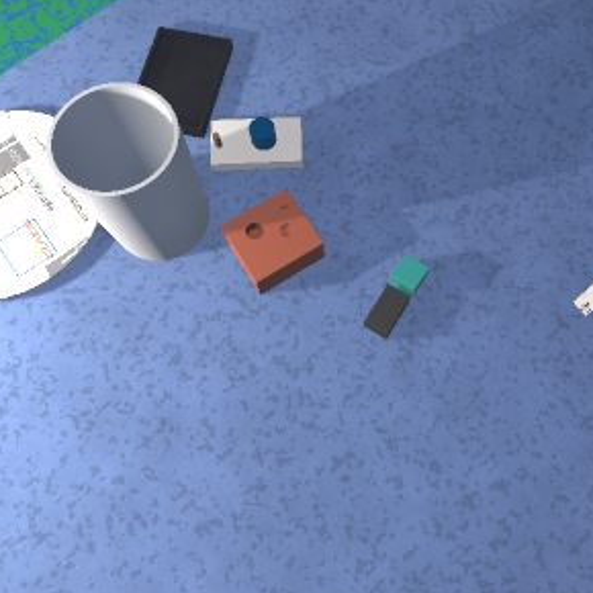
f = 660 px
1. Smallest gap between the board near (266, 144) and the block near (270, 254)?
49 mm
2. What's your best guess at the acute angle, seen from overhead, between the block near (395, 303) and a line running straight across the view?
57 degrees
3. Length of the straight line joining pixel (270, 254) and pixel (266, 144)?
146 mm
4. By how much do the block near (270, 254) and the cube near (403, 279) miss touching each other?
81 mm
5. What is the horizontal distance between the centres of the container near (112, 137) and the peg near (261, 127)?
152 mm
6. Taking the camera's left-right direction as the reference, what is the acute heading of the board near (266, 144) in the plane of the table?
1 degree
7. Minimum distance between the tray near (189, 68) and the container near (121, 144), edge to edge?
56 mm
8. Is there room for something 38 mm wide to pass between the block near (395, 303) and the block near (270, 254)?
yes
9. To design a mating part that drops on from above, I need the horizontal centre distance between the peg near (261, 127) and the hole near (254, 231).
132 mm
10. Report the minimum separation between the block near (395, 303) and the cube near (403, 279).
7 mm
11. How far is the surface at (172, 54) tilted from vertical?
90 degrees
